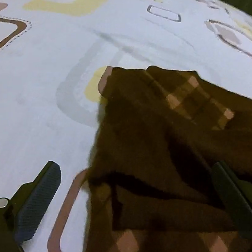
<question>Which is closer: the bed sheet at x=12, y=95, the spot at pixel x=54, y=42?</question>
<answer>Looks like the bed sheet at x=12, y=95.</answer>
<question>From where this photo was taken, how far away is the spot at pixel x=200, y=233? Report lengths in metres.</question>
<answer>That's 0.135 metres.</answer>
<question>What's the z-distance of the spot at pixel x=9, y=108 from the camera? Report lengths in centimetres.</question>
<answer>It's roughly 18.6 centimetres from the lens.</answer>
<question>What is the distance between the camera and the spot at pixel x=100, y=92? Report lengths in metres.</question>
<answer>That's 0.229 metres.</answer>
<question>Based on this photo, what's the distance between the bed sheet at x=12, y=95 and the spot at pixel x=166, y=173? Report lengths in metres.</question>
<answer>Just about 0.192 metres.</answer>
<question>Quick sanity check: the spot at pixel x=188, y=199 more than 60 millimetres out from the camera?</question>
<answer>Yes.</answer>
